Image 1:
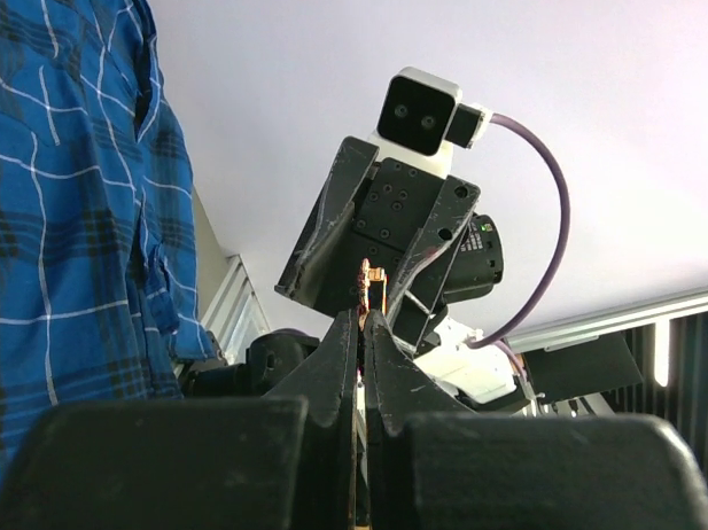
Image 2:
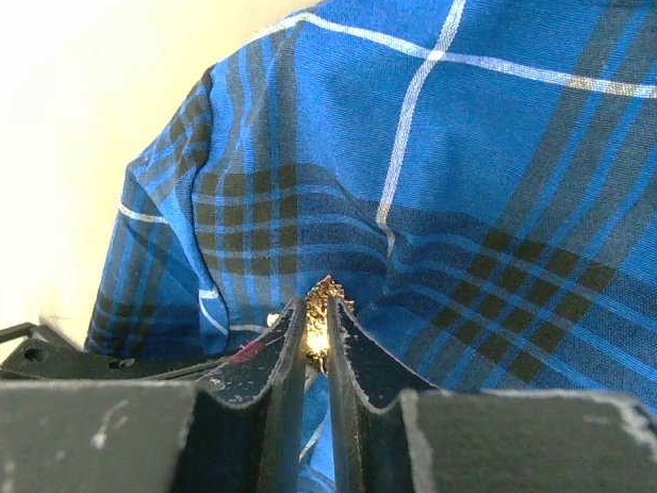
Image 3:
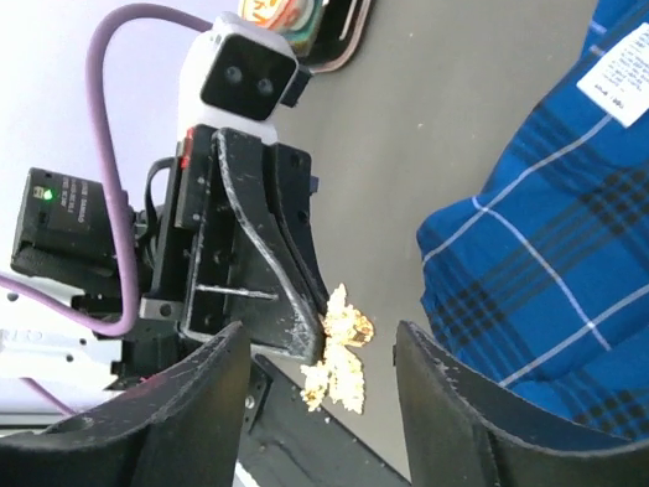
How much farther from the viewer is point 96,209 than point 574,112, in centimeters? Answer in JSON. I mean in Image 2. {"value_cm": 16.1}
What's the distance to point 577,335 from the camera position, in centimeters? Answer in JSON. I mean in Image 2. {"value_cm": 11.4}
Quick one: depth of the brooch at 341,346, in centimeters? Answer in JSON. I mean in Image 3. {"value_cm": 16.8}
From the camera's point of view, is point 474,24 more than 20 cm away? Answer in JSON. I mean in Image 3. {"value": true}
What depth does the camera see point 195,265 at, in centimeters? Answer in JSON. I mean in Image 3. {"value_cm": 22.6}
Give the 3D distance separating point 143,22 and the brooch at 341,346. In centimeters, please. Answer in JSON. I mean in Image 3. {"value_cm": 71.3}
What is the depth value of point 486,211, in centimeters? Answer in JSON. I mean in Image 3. {"value_cm": 34.0}
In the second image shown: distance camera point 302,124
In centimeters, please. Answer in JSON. {"value_cm": 11.8}
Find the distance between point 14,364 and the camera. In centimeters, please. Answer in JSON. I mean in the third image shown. {"value_cm": 42.8}
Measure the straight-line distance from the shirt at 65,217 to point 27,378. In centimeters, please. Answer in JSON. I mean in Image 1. {"value_cm": 13.2}
